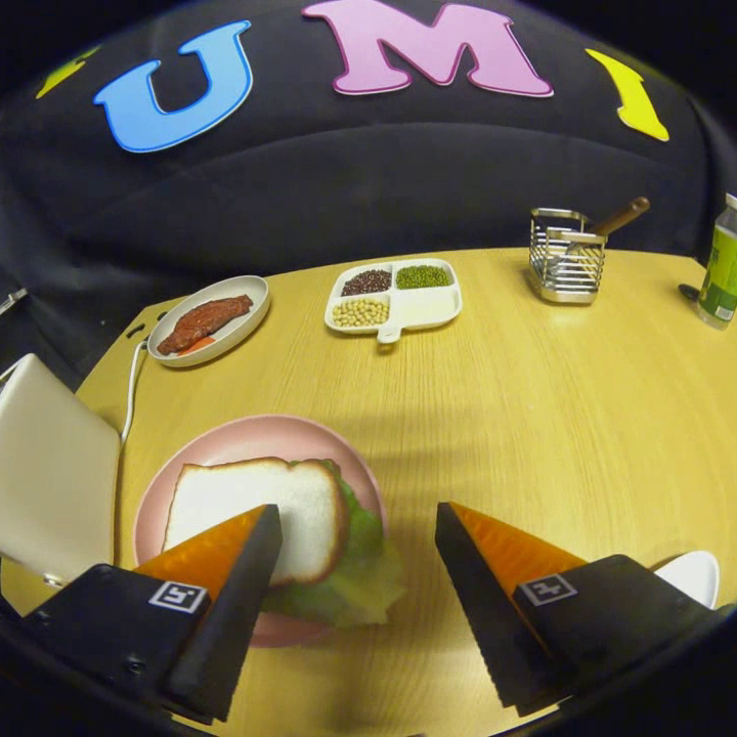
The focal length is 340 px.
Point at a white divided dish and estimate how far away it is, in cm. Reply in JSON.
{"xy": [420, 308], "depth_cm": 35.5}
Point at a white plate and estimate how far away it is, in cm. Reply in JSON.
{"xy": [243, 285], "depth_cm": 48.9}
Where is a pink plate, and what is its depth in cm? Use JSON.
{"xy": [284, 436], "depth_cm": 25.2}
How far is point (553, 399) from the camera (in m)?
0.245
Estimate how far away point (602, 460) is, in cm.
19.7
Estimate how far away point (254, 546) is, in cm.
11.5
